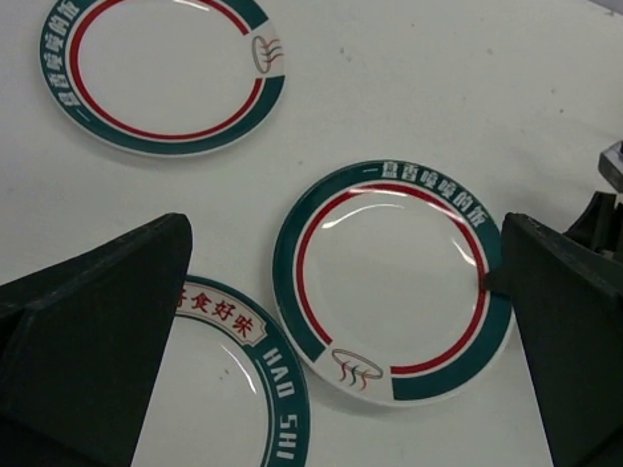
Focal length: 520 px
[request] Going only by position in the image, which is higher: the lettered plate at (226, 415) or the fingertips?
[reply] The fingertips are higher in the image.
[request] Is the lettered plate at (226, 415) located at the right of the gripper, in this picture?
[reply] nope
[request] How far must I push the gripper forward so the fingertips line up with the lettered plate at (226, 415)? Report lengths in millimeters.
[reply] 11 mm or so.
